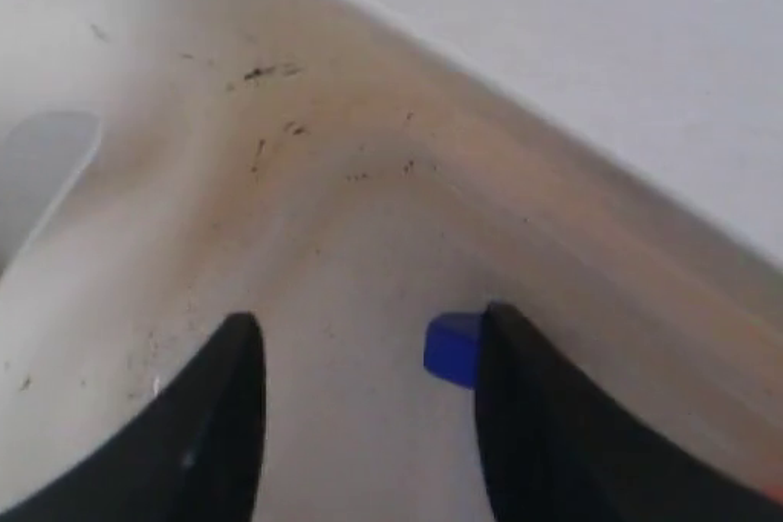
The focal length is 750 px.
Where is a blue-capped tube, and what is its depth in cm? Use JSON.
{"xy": [451, 351], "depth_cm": 22.9}
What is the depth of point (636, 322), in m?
0.217
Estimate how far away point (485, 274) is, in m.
0.232
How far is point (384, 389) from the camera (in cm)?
23.8
